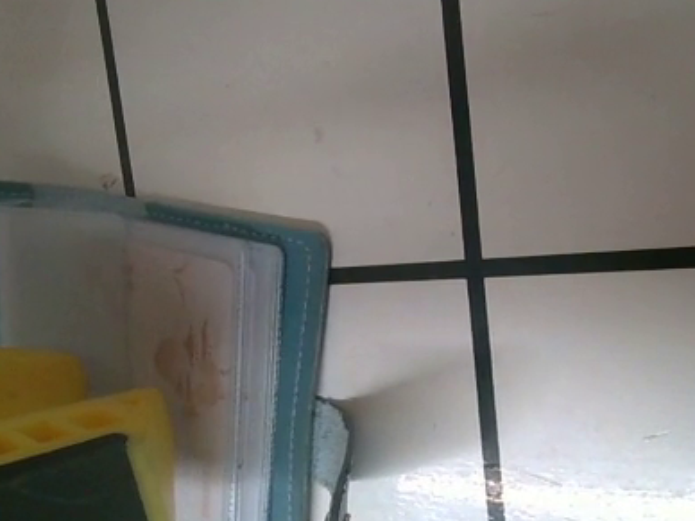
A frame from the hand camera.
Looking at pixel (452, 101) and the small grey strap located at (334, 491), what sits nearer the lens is pixel (452, 101).
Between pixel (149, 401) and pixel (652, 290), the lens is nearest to pixel (652, 290).
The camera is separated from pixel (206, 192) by 185 mm.
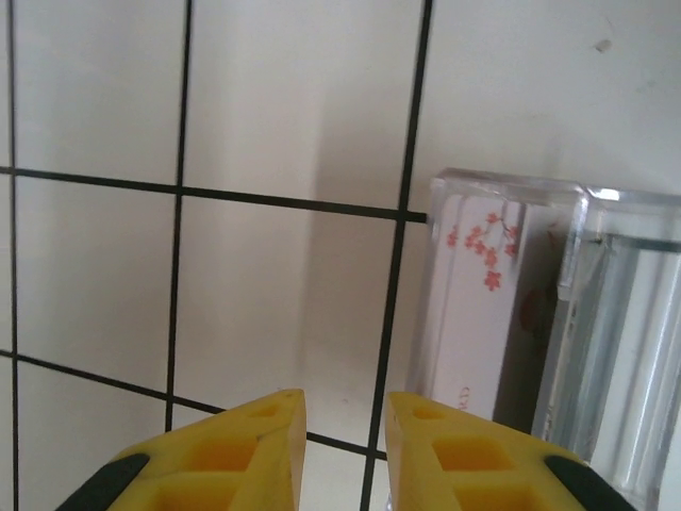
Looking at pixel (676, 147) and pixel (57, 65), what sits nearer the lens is pixel (676, 147).
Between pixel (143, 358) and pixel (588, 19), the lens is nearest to pixel (588, 19).
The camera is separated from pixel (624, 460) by 149 mm.
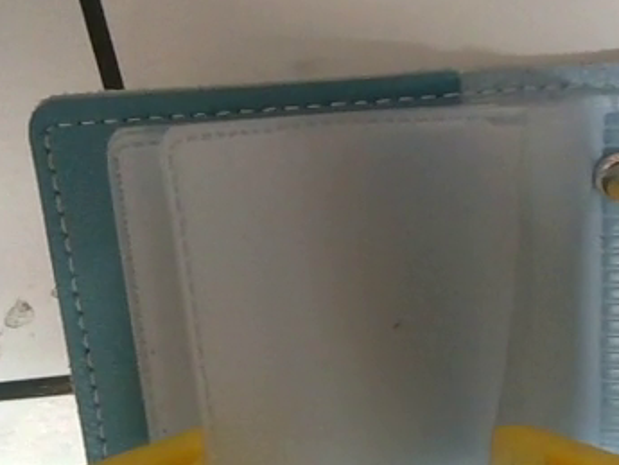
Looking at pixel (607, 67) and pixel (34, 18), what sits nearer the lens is pixel (607, 67).
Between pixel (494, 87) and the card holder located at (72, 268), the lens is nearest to pixel (494, 87).
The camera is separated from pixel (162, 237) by 109 mm.
